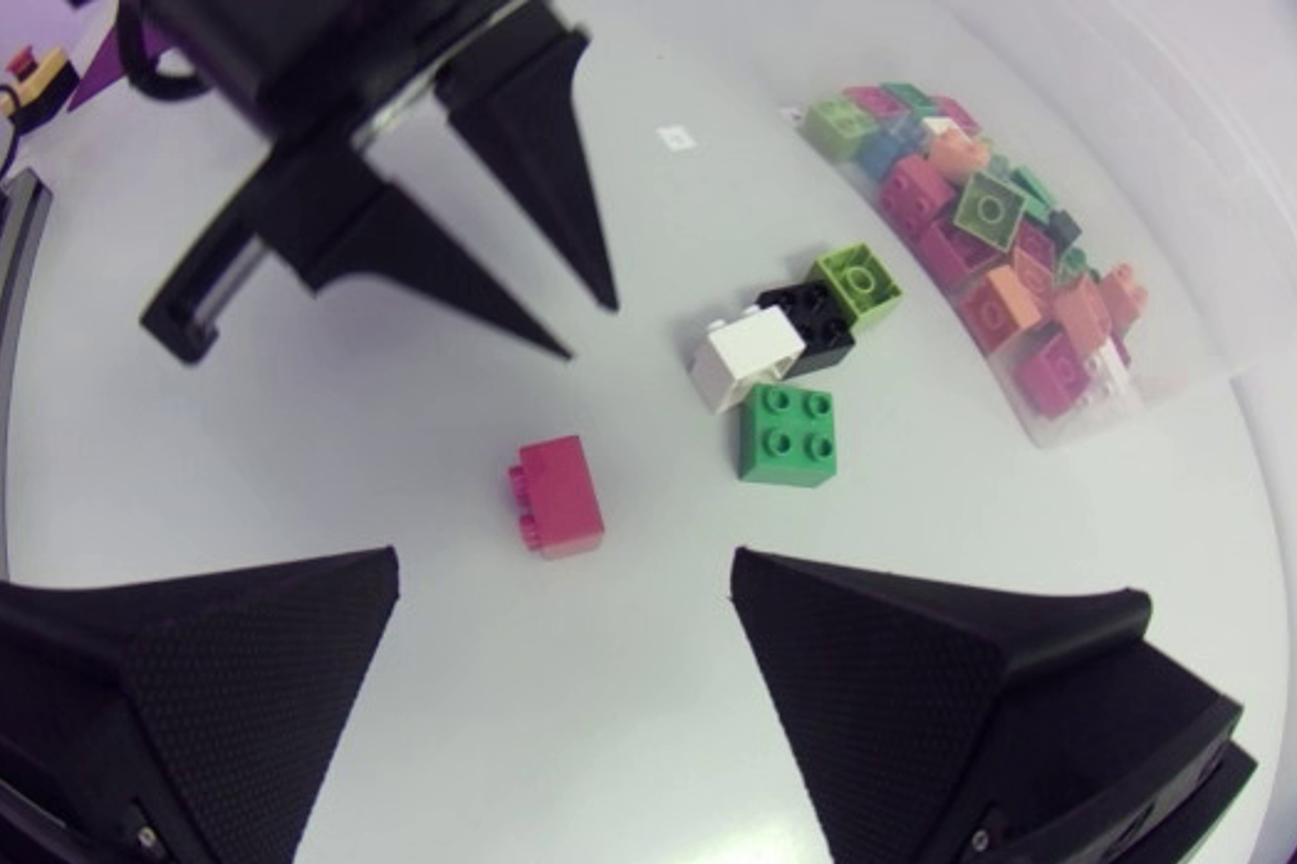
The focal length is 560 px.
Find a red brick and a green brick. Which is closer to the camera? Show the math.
Red brick: at (555, 496), depth: about 16.5 cm
Green brick: at (798, 427), depth: about 18.7 cm
Depths: 16.5 < 18.7
Answer: red brick
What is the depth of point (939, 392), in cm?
21.5
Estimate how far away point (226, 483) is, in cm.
19.6
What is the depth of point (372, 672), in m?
0.17
